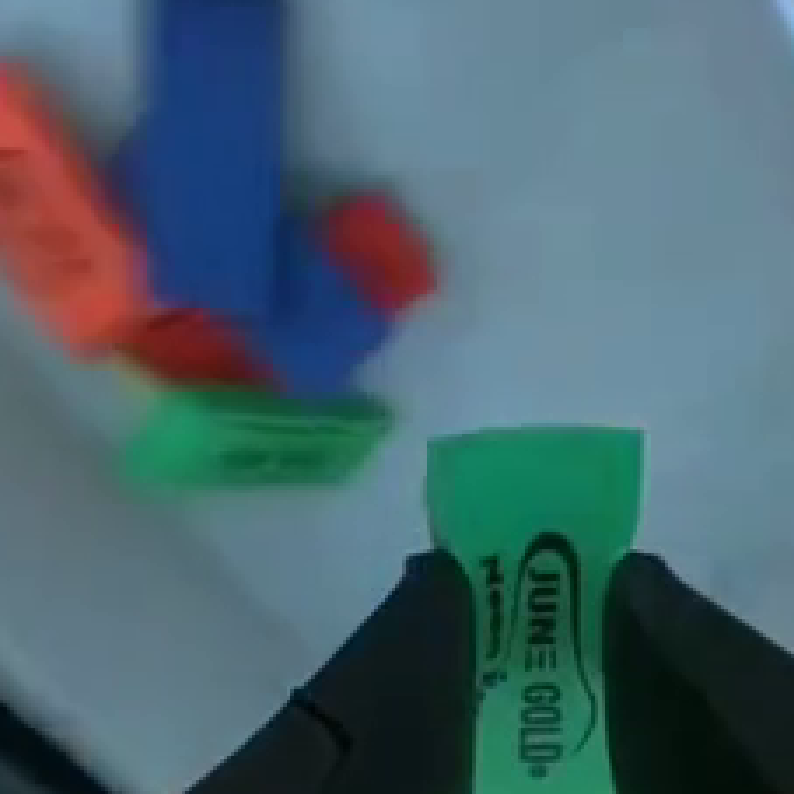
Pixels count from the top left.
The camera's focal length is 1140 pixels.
[request] Guess how far the green rectangular eraser at pixel (x=229, y=438) is from the lens. Answer in m.
[reply] 0.189 m
[request] The length of the green rectangular eraser at pixel (x=229, y=438) is what? Answer in m.
[reply] 0.043 m
